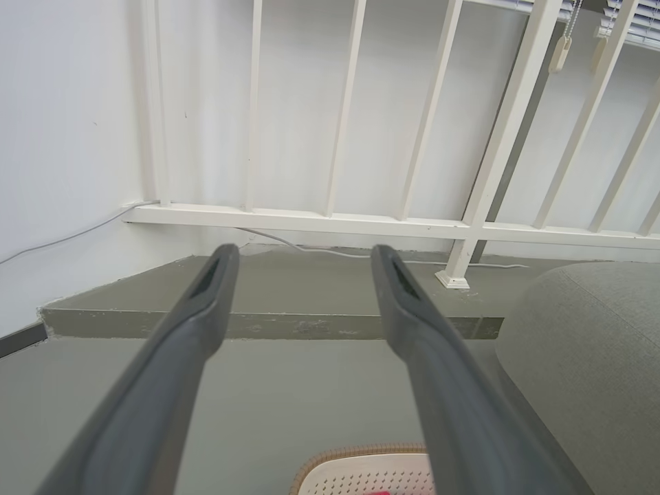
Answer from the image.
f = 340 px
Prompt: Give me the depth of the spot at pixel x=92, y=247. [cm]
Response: Maybe 66.0 centimeters.

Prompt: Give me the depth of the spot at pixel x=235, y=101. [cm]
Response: Maybe 82.5 centimeters.

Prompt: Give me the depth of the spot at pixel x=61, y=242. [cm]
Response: Maybe 60.1 centimeters.

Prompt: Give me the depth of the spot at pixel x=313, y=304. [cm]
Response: Maybe 79.2 centimeters.

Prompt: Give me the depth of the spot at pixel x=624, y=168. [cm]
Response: Maybe 91.5 centimeters.

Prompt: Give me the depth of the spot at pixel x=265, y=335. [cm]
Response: Maybe 75.4 centimeters.

